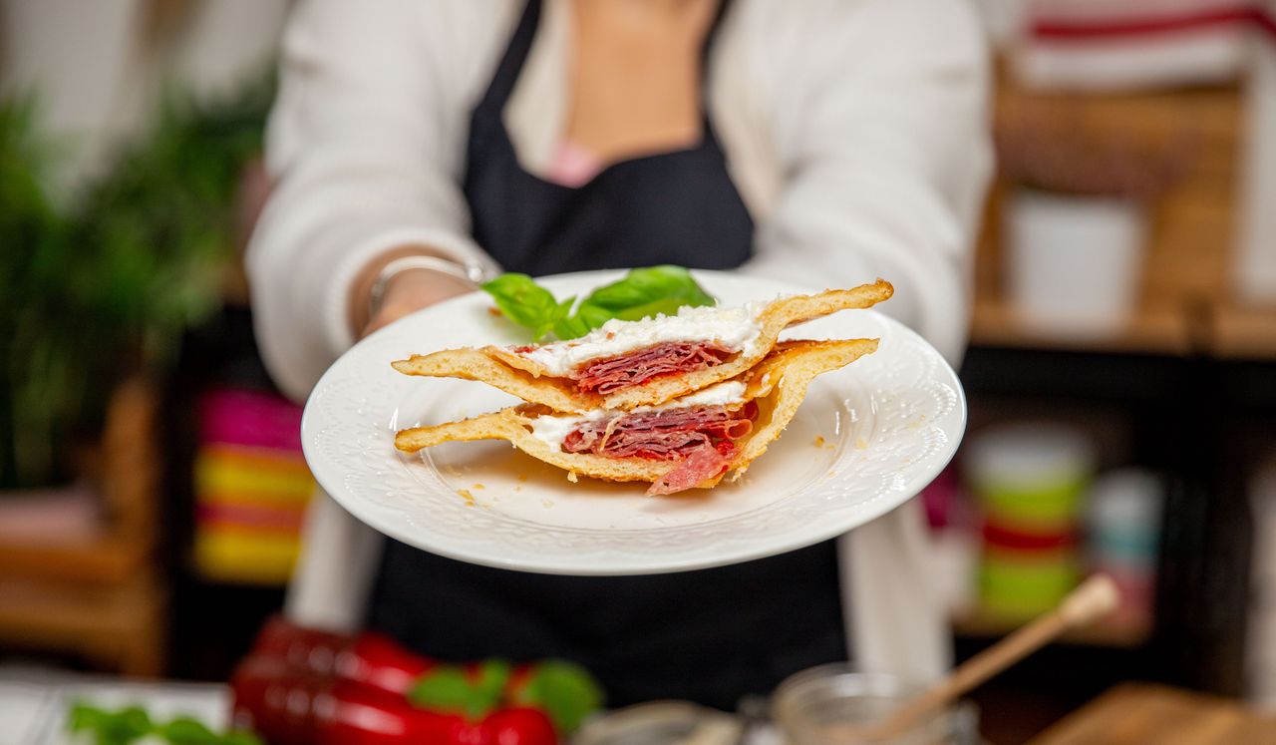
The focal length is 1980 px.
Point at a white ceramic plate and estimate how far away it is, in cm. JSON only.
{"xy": [618, 522], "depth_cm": 76.7}
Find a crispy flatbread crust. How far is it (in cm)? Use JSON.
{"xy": [650, 391], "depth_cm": 83.7}
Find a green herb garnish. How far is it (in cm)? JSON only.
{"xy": [597, 304], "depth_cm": 86.6}
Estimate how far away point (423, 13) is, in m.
1.272
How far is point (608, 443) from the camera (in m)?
0.828
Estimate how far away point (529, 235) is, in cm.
126.7
